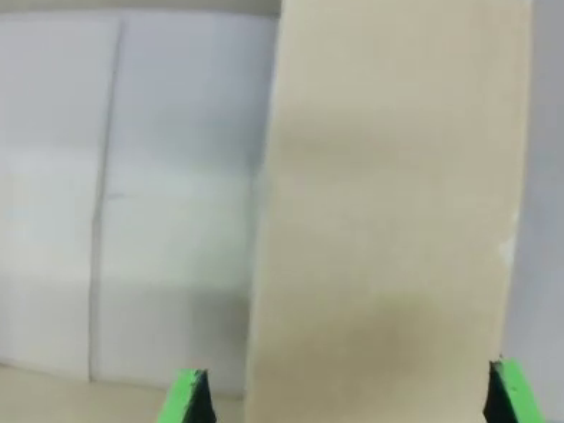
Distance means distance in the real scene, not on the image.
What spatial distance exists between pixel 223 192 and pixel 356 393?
6.42 inches

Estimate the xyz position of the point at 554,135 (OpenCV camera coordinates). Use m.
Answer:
(0.187, -0.054, 0.322)

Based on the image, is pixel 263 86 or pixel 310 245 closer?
pixel 310 245

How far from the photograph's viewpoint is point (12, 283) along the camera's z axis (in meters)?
0.326

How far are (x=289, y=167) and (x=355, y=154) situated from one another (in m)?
0.026

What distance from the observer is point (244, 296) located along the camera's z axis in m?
0.326

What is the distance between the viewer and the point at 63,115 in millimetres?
319

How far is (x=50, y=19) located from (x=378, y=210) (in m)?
0.263

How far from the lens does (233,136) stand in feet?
1.051

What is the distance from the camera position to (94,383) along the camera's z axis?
12.80 inches

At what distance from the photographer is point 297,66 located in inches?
7.19

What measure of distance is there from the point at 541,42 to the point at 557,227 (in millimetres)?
131

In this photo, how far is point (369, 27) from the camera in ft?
0.624

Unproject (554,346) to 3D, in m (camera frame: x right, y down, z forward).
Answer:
(0.197, 0.097, 0.331)

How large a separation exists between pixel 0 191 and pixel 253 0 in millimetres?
209

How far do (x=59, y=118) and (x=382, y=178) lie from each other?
0.228m

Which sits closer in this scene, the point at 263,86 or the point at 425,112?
the point at 425,112

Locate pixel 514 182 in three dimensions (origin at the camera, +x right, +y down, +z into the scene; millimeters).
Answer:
(104, -14, 218)

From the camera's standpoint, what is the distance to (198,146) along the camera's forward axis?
0.321 m

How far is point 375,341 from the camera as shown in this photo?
0.659 ft

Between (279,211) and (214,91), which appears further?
(214,91)
